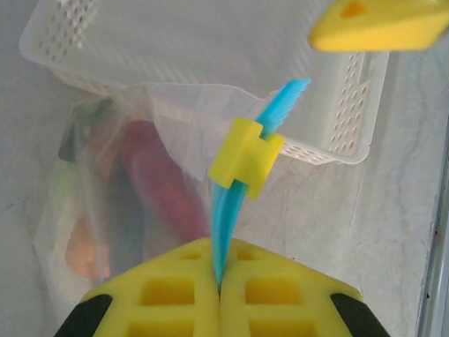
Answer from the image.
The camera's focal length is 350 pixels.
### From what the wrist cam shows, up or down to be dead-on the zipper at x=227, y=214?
up

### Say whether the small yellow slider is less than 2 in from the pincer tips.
yes

